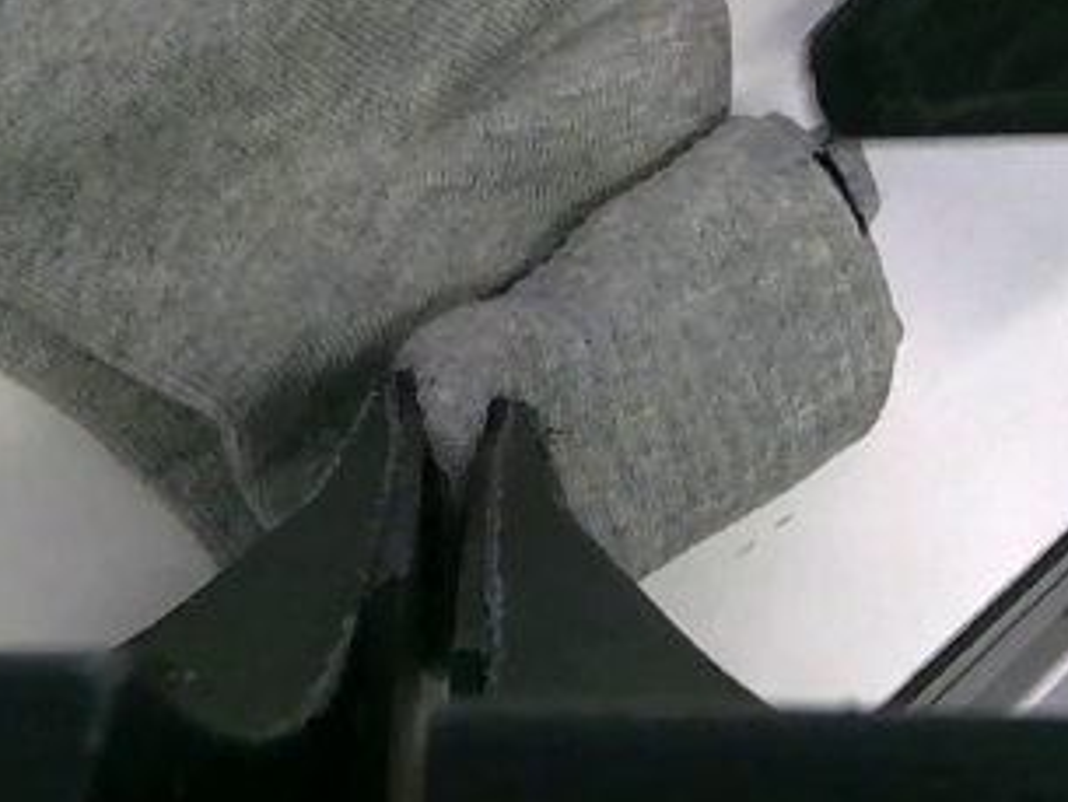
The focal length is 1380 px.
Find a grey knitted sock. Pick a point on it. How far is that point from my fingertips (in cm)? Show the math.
Where the fingertips would meet: pixel (465, 428), depth ≈ 14.9 cm
Grey knitted sock: pixel (702, 344), depth ≈ 16.0 cm
Ahead = object depth - fingertip depth = 16.0 - 14.9 = 1.1 cm
Right of the fingertips ≈ 2.7 cm
Down from the fingertips ≈ -0.8 cm
Straight-line distance = sqrt(ahead^2 + right^2 + down^2) = sqrt(1.1^2 + 2.7^2 + (-0.8)^2) = 3.0 cm
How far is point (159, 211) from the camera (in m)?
0.15
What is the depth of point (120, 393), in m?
0.15
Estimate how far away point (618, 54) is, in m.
0.17
